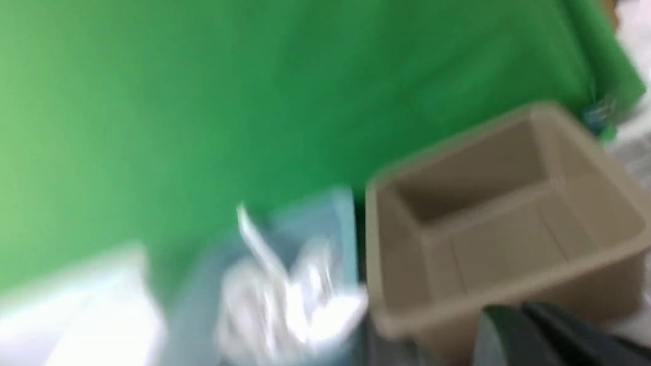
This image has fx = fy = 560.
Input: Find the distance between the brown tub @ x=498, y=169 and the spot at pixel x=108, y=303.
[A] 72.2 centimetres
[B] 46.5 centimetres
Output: [B]
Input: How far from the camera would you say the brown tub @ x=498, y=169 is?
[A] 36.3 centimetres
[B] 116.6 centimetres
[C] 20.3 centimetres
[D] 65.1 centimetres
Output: [D]
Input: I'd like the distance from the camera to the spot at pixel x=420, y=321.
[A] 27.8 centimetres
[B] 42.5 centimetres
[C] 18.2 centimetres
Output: [B]
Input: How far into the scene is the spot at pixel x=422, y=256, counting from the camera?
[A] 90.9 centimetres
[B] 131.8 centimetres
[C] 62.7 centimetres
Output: [C]
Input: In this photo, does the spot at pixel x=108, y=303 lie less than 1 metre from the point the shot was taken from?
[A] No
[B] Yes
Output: [B]
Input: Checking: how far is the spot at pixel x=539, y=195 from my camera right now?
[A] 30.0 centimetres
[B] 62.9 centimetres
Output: [B]
